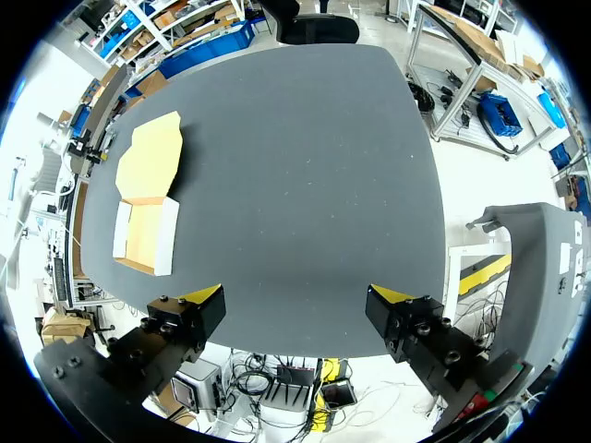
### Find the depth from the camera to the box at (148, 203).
33.6 cm

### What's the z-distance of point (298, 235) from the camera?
27.9 cm

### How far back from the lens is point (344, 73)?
31.7 cm

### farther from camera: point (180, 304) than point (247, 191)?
no

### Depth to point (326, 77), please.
32.2 cm

